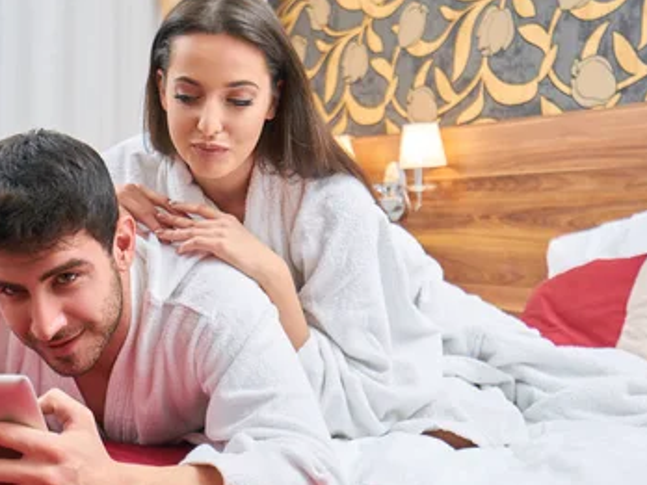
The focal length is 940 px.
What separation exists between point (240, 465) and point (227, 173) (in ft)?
2.35

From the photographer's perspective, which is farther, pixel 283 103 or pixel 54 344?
pixel 283 103

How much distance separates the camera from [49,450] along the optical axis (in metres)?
1.00

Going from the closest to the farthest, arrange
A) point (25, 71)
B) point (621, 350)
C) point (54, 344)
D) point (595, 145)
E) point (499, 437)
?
1. point (54, 344)
2. point (499, 437)
3. point (621, 350)
4. point (595, 145)
5. point (25, 71)

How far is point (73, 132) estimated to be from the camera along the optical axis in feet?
13.4

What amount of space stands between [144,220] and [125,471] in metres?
0.63

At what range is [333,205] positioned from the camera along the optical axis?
1.74 meters

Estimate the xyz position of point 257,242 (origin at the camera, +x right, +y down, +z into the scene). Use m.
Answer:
(-0.12, 0.00, 1.64)

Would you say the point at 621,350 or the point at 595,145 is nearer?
the point at 621,350

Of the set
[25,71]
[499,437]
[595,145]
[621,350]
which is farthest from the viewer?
[25,71]

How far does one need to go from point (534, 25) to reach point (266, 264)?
80.7 inches

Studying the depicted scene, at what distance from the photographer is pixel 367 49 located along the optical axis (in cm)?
404

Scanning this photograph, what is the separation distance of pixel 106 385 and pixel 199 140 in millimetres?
476

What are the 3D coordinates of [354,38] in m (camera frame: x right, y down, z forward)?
(0.13, -0.89, 4.12)

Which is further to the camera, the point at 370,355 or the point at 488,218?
the point at 488,218

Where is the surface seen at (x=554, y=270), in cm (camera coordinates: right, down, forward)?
(69, 8, 287)

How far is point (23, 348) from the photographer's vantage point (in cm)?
136

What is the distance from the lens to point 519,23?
132 inches

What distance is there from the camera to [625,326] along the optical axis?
2.32 metres

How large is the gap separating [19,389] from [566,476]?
2.49 ft

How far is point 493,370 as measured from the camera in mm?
1915

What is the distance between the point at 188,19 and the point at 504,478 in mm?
943

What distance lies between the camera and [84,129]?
4.07 metres
